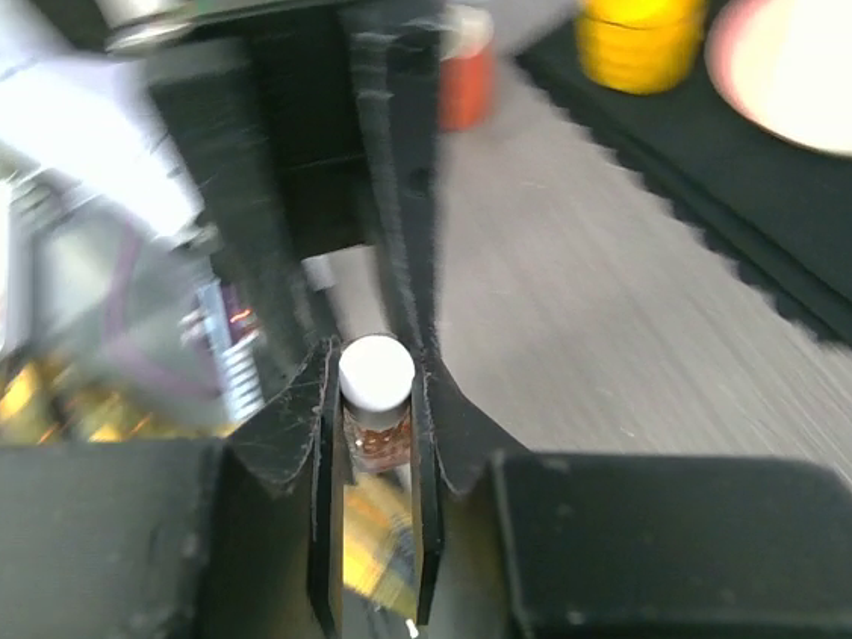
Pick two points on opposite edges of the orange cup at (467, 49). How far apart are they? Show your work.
Real size ≈ 11.1 cm
Edge pixels: (467, 6), (467, 127)
Size in the image = 127 − 6 = 121 px
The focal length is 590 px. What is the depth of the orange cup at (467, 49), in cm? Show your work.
Depth = focal length × real size ÷ size in the image = 590 × 11.1 ÷ 121 = 54.1 cm
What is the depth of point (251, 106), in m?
0.129
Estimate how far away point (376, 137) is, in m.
0.139
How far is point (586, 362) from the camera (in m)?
0.467
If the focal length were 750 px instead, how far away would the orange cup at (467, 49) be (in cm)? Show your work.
Depth = focal length × real size ÷ size in the image = 750 × 11.1 ÷ 121 = 68.8 cm
